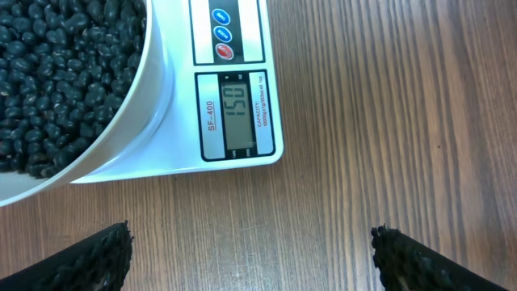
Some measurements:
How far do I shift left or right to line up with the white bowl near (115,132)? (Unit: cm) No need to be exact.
7 cm to the left
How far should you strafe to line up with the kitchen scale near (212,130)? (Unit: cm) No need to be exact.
3 cm to the left
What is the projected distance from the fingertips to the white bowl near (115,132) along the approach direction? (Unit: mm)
Roughly 41 mm
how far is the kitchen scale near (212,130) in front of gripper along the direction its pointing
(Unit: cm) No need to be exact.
Roughly 11 cm
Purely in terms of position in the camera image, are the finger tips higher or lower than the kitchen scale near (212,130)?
Lower
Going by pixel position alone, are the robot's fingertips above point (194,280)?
Yes
